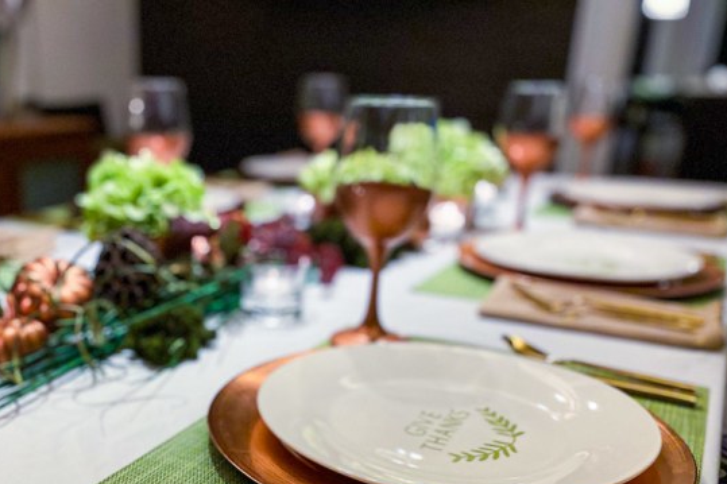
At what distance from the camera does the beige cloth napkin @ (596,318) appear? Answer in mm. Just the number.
1078

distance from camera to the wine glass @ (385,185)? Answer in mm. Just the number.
959

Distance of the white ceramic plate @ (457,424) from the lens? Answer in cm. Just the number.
79.7

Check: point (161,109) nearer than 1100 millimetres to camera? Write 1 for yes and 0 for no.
0

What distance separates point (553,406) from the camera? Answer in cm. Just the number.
81.0

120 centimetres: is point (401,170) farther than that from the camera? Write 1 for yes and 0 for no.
0

